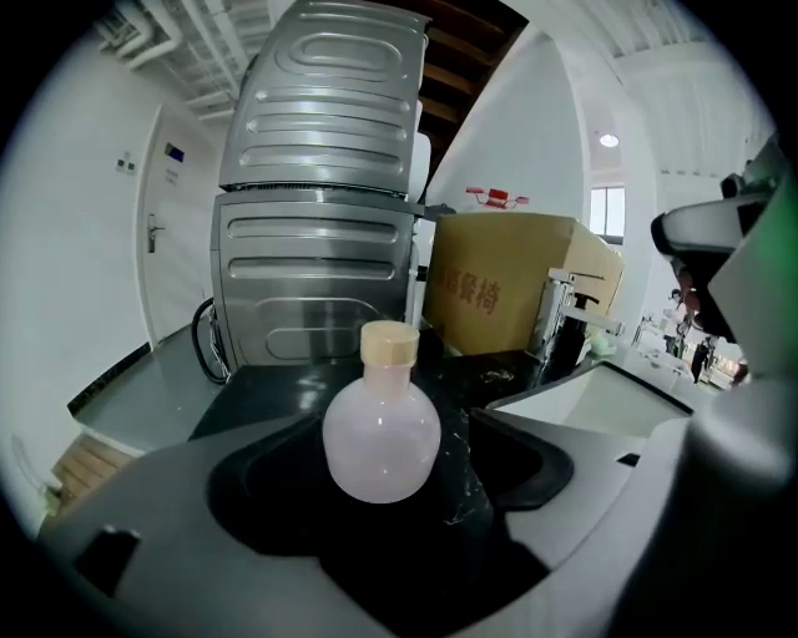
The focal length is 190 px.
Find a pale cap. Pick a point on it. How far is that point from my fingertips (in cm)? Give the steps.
Where the fingertips would meet: pixel (413, 406), depth ≈ 11.0 cm
Pale cap: pixel (389, 343), depth ≈ 9.6 cm
Ahead = object depth − fingertip depth = 9.6 − 11.0 = -1.4 cm
Right of the fingertips ≈ -1.3 cm
Down from the fingertips ≈ -4.2 cm
Distance = √(ahead² + right² + down²) = √((-1.4)² + (-1.3)² + (-4.2)²) = 4.6 cm
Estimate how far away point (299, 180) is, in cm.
33.4
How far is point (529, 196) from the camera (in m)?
0.82
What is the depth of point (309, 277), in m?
0.42
